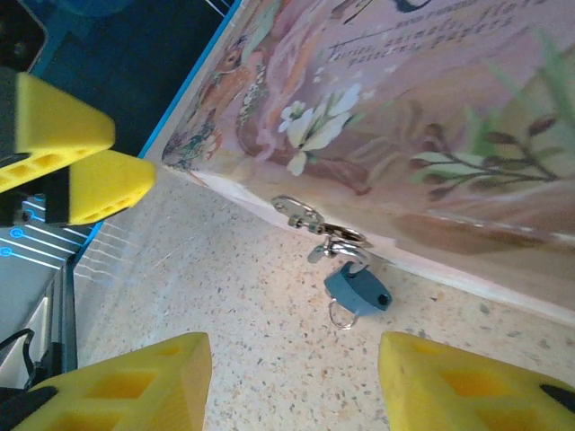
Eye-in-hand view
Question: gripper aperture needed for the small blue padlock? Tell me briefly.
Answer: Width-wise, the small blue padlock comes in at 1.0 inches.

